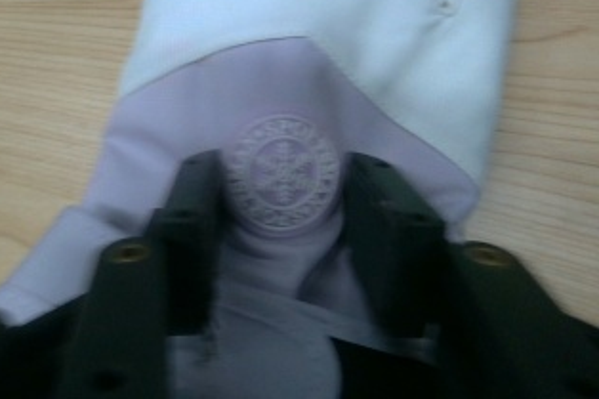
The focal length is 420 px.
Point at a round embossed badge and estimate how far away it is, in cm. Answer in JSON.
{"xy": [283, 172], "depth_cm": 9.5}
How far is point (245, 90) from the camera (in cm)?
10.0
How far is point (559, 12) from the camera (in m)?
0.138
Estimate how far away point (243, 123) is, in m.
0.098
